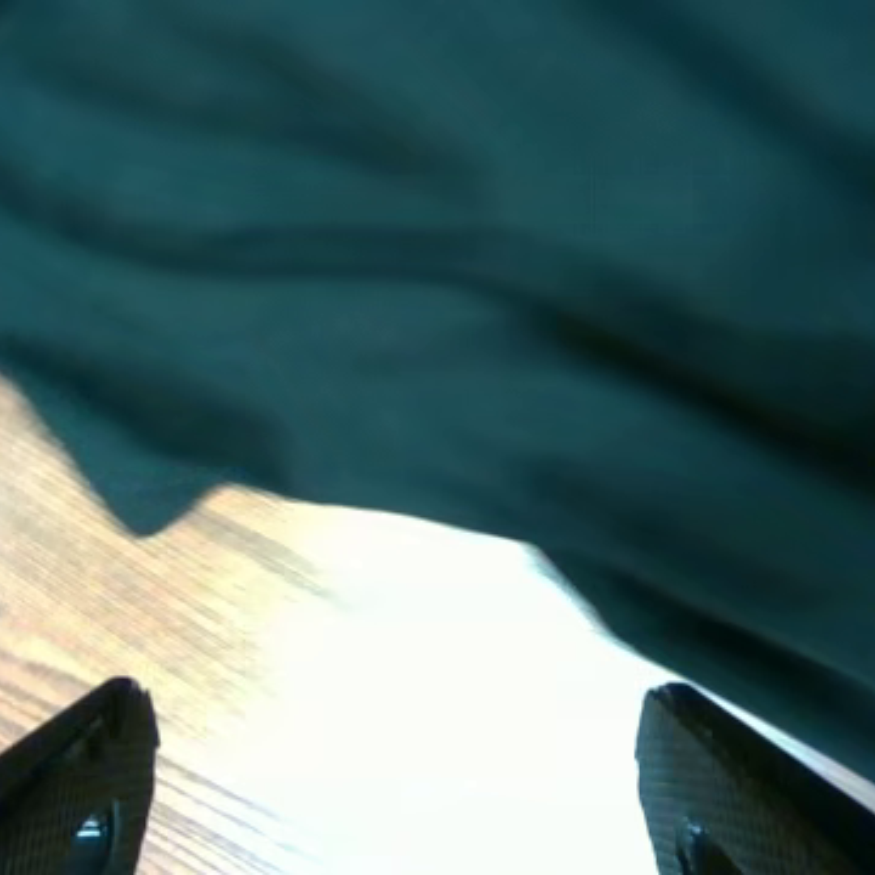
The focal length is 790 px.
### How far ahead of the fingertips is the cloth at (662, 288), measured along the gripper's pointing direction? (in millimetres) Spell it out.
One hundred seven millimetres.

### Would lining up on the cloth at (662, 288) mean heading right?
Yes.

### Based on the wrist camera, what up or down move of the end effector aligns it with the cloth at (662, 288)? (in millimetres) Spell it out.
Up by twenty-seven millimetres.

